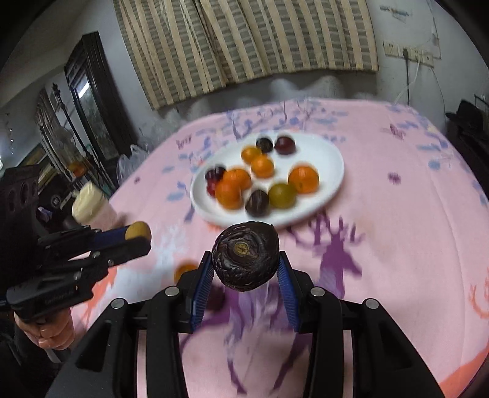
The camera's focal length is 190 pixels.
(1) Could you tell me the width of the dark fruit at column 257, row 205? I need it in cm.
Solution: 2.8
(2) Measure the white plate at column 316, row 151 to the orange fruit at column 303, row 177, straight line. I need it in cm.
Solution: 11.3
